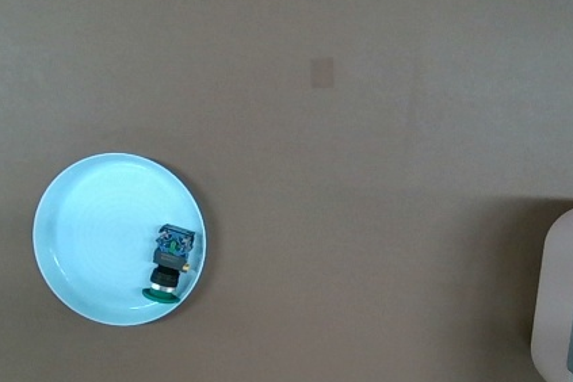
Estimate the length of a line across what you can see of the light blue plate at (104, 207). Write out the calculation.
Real size ≈ 18.1 cm
Edge pixels: (60, 298), (178, 180)
Size in pixels = √((178 - 60)² + (298 - 180)²) = 167 px
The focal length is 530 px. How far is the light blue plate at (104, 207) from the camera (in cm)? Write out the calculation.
Depth = focal length · real size / size in pixels = 530 · 18.1 / 167 = 57.4 cm
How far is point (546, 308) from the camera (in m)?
0.505
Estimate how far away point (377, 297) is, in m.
0.564
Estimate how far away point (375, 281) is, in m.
0.562
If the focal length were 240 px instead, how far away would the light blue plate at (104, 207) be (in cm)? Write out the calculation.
Depth = focal length · real size / size in pixels = 240 · 18.1 / 167 = 26.0 cm
